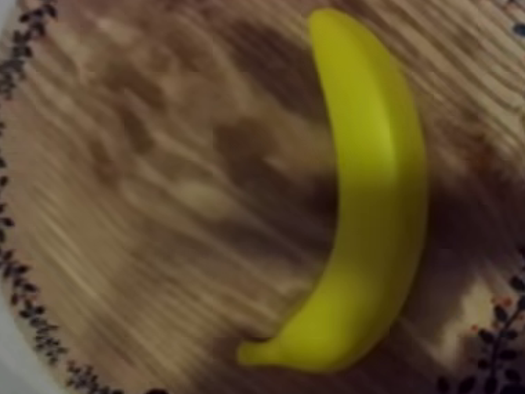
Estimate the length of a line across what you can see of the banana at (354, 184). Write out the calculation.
True size ≈ 13.1 cm
Opposite edges: (314, 371), (384, 47)
Size in pixels = √((384 - 314)² + (371 - 47)²) = 331 px
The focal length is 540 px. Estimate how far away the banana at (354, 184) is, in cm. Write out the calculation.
Depth = focal length · true size / size in pixels = 540 · 13.1 / 331 = 21.4 cm
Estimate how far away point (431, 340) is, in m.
0.221
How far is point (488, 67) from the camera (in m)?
0.188
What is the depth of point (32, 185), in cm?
25.7
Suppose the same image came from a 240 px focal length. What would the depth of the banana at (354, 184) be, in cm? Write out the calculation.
Depth = focal length · true size / size in pixels = 240 · 13.1 / 331 = 9.5 cm
